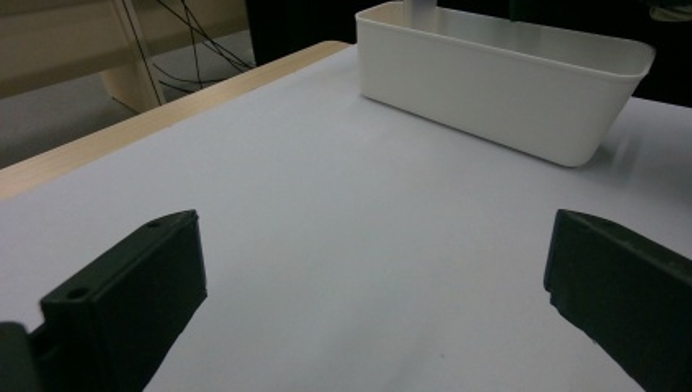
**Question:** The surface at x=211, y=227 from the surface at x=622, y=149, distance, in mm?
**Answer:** ~412 millimeters

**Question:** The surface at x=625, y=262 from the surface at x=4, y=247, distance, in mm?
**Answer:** ~359 millimeters

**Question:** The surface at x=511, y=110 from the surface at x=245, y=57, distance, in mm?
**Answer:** ~1913 millimeters

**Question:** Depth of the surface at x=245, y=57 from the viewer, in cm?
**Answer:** ~196.7 centimeters

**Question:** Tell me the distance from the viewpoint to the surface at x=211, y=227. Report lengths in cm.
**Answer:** ~27.8 centimeters

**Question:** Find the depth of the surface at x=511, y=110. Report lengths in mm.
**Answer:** ~331 millimeters

